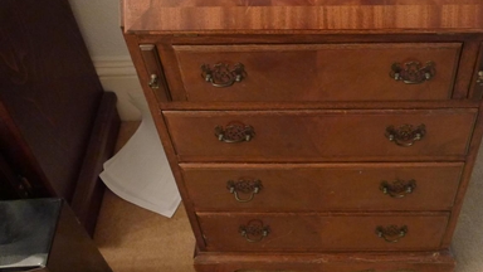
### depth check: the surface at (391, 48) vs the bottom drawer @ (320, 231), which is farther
the bottom drawer @ (320, 231)

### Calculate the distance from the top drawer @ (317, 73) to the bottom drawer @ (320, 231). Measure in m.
0.4 m

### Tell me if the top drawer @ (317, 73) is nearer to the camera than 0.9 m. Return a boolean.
false

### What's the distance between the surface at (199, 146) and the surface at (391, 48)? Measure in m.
0.4 m

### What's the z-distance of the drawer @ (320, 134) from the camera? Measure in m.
1.5 m

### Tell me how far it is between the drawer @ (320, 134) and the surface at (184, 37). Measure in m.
0.3 m

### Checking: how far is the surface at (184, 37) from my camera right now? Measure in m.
1.3 m

